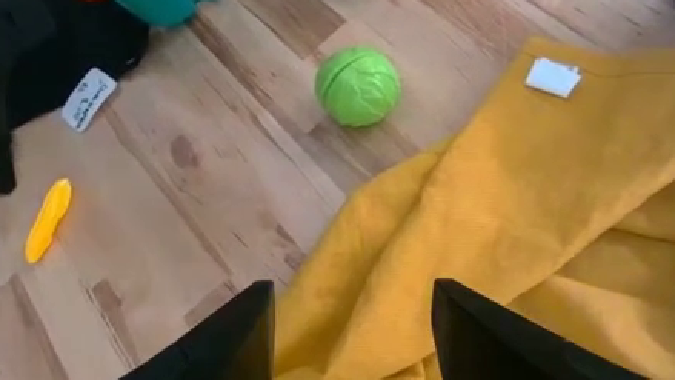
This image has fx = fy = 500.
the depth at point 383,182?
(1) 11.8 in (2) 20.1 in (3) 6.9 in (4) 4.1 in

1

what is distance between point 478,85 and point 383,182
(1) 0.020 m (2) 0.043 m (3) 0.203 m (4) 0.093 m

4

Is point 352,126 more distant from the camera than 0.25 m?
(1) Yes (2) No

1

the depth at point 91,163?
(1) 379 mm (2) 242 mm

1

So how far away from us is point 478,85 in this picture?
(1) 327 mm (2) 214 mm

1

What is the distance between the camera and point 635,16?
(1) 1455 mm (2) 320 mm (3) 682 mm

2

